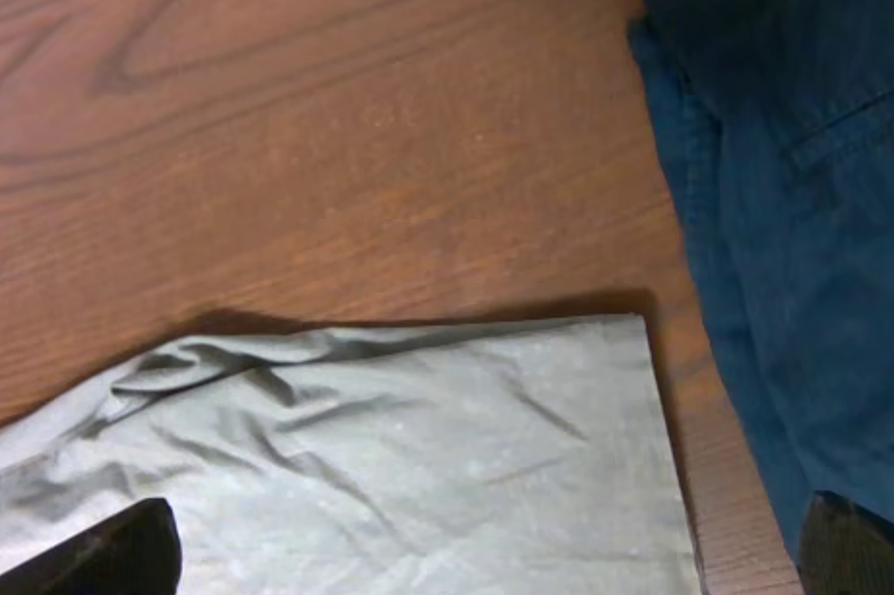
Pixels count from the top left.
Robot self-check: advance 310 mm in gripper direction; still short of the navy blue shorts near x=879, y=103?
nope

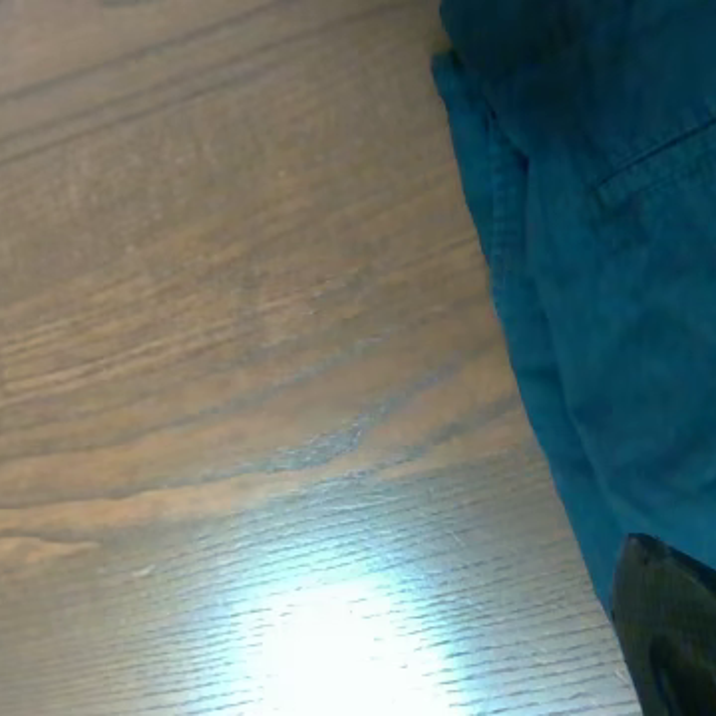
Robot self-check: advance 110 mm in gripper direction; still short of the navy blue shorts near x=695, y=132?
yep

